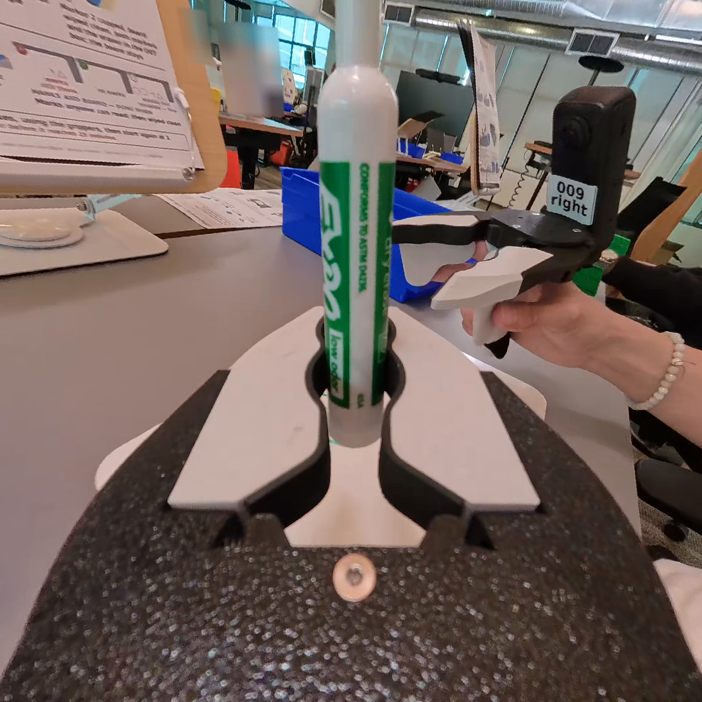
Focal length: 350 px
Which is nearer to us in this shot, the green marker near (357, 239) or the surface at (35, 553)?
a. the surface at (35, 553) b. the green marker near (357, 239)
b. the green marker near (357, 239)
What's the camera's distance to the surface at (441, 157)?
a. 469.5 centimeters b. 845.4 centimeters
a. 469.5 centimeters
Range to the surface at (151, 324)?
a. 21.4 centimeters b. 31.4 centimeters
b. 31.4 centimeters
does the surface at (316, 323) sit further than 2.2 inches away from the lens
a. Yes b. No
a. Yes
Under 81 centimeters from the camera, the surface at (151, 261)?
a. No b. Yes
b. Yes
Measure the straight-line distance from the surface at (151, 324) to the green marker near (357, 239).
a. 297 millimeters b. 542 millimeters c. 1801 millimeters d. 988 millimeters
a. 297 millimeters
